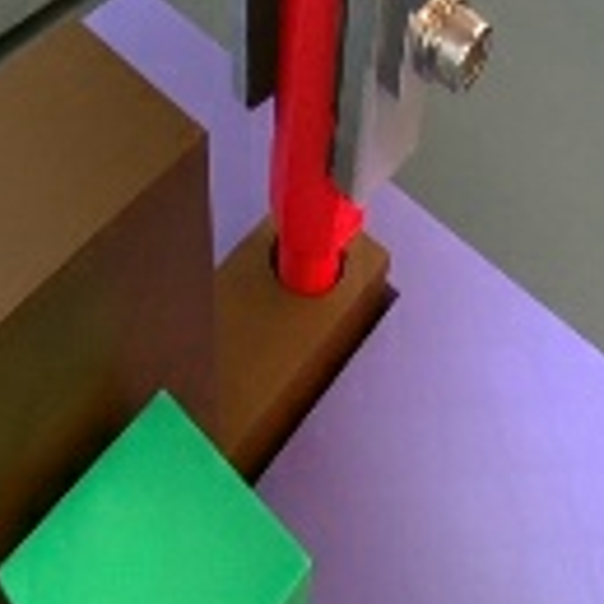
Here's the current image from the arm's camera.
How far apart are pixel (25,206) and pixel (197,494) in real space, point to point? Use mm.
Roughly 38 mm.
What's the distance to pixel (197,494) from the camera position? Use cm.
Roughly 10.3 cm.
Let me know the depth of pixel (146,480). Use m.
Roughly 0.103 m.
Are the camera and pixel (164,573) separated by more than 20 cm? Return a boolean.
False
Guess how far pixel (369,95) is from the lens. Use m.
Roughly 0.120 m.
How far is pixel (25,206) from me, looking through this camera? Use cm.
Roughly 9.1 cm.
